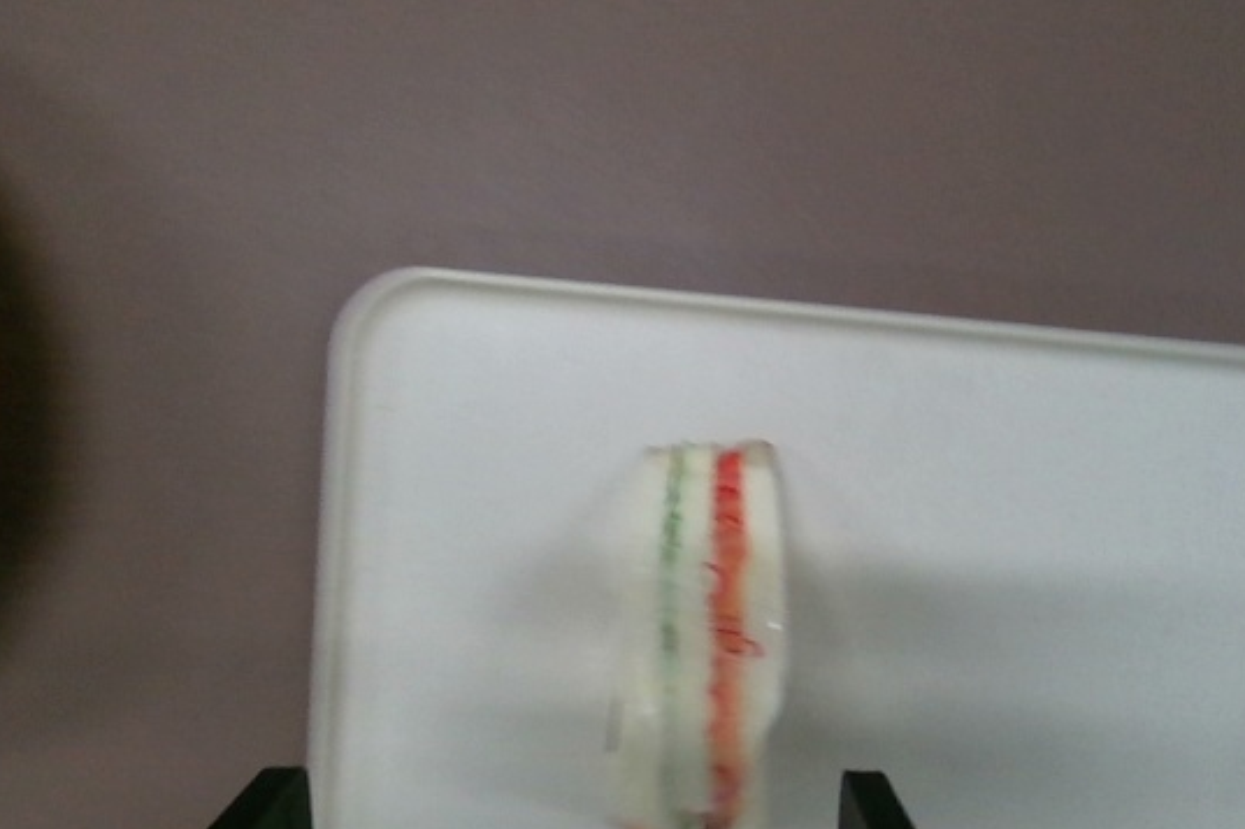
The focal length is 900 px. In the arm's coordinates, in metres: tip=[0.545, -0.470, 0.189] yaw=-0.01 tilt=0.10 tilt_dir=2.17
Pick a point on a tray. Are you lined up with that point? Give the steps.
Tray: at (1062, 551)
Where the gripper would land: (637, 608)
Offset right in the image ≈ 0.155 m
Offset up in the image ≈ 0.015 m
Image right, in the arm's axes = (cos(yaw), sin(yaw)) = (cos(-0.01), sin(-0.01)) = (1.000, -0.010)
Image up, in the arm's axes = (-sin(yaw), cos(yaw)) = (0.010, 1.000)
Move = offset right × image right + offset up × image up = 0.155 × (1.000, -0.010) + 0.015 × (0.010, 1.000) = (0.155, 0.013) m
New position = tip + move = (0.545, -0.470) + (0.155, 0.013) = (0.700, -0.457) m
Distance to move = √(0.155² + 0.013²) = 0.156 m
Lined up (within 0.02 m)? 0.156 ≥ 0.02, so no
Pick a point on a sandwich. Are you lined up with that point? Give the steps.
Sandwich: at (702, 665)
Where the gripper would land: (637, 608)
Offset right in the image ≈ 0.022 m
Offset up in the image ≈ -0.013 m
Image right, in the arm's axes = (cos(yaw), sin(yaw)) = (cos(-0.01), sin(-0.01)) = (1.000, -0.010)
Image up, in the arm's axes = (-sin(yaw), cos(yaw)) = (0.010, 1.000)
Move = offset right × image right + offset up × image up = 0.022 × (1.000, -0.010) + (-0.013) × (0.010, 1.000) = (0.022, -0.013) m
New position = tip + move = (0.545, -0.470) + (0.022, -0.013) = (0.567, -0.483) m
Distance to move = √(0.022² + (-0.013)²) = 0.026 m
Lined up (within 0.02 m)? 0.026 ≥ 0.02, so no
